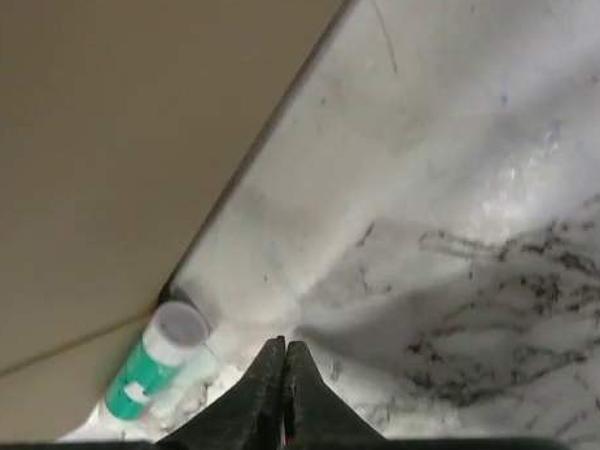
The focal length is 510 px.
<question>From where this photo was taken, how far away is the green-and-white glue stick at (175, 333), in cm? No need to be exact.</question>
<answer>Approximately 18 cm.</answer>
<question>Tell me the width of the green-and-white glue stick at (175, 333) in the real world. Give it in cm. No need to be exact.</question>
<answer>Approximately 2 cm.</answer>
